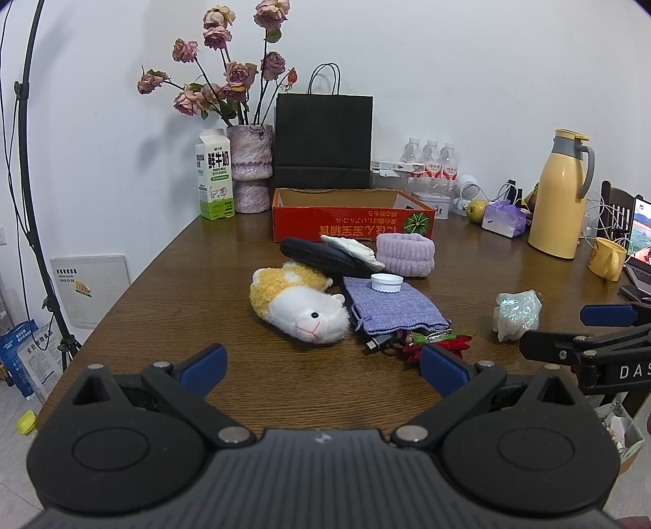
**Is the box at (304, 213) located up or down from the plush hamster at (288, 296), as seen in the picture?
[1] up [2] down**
1

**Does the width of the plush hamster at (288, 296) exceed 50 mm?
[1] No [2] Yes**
2

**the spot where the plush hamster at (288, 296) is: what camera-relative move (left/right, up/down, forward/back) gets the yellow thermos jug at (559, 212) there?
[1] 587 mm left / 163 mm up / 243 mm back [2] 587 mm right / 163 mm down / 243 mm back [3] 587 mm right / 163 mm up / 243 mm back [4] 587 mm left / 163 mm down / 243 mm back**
4

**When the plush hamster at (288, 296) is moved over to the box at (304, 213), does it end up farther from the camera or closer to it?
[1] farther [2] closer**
1

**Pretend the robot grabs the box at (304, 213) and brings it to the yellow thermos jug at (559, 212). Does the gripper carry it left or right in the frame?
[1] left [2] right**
2

